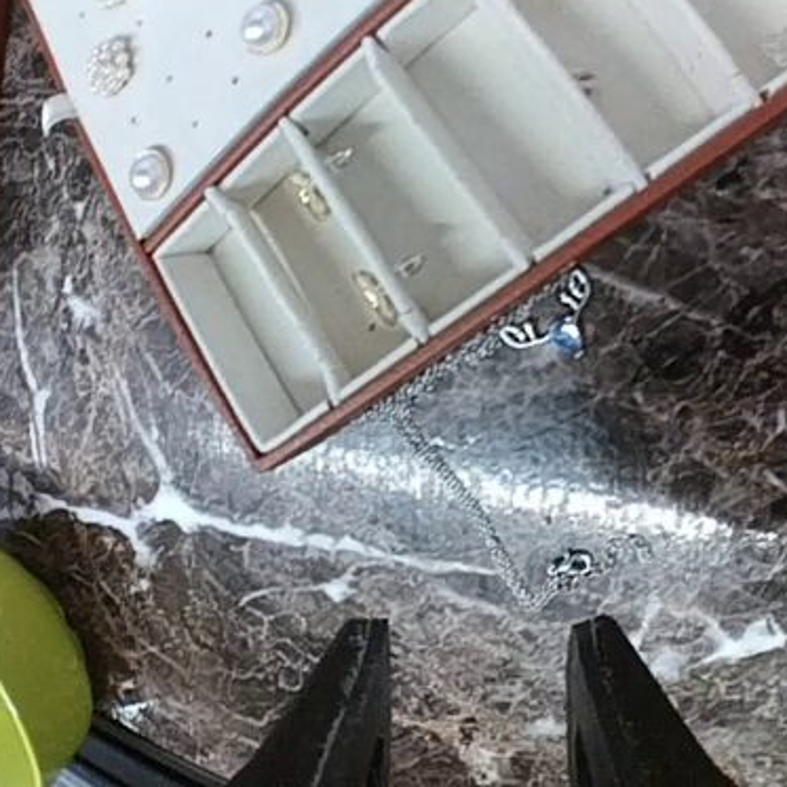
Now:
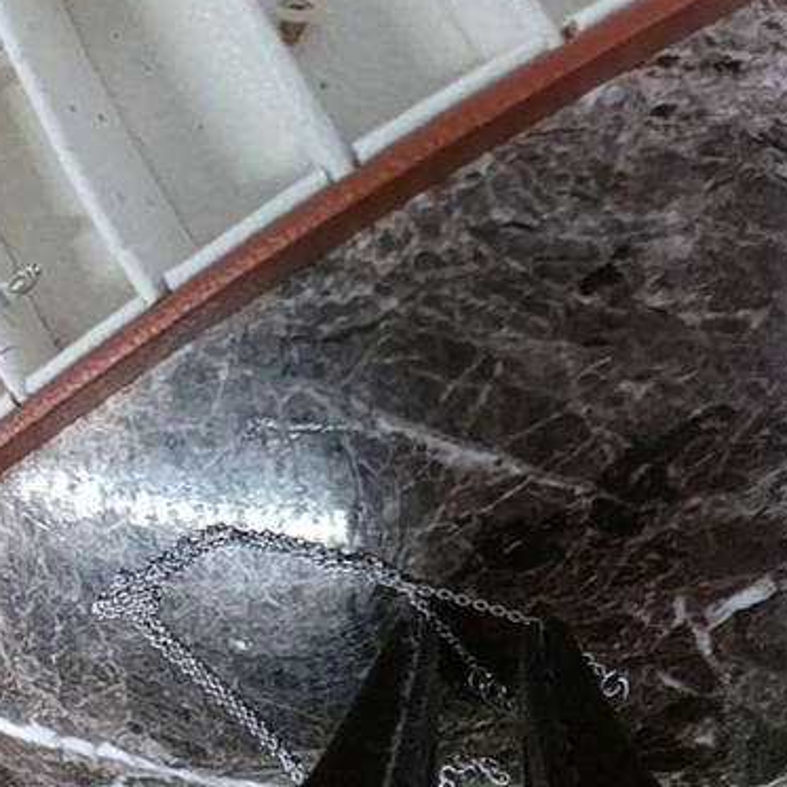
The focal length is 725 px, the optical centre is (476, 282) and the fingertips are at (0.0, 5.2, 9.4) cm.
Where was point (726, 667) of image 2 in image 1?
out of view
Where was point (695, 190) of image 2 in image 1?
out of view
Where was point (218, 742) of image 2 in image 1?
[439, 527]
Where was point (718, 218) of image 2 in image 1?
out of view
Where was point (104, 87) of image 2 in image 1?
[452, 134]
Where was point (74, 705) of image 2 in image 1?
[327, 504]
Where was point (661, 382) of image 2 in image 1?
[769, 249]
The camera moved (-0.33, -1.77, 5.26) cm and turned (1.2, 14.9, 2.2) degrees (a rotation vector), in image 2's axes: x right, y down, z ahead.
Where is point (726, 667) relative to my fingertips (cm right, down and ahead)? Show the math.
In image 1: out of view, so can't triangulate
Depth ≈ 9.4 cm
Right of the camera ≈ 3.8 cm
Down from the camera ≈ 5.8 cm
Offset = (right, down, depth) − fingertips = (3.8, 5.8, 9.4) − (0.0, 5.2, 9.4) = (3.8, 0.6, 0.0) cm
Between the fingers? maybe
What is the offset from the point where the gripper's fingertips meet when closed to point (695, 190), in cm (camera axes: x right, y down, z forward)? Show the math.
In image 1: out of view, so can't triangulate
Depth ≈ 8.8 cm
Right of the camera ≈ 2.8 cm
Down from the camera ≈ -1.2 cm
Offset = (right, down, depth) − fingertips = (2.8, -1.2, 8.8) − (0.0, 5.2, 9.4) = (2.8, -6.4, -0.6) cm
Between the fingers? no
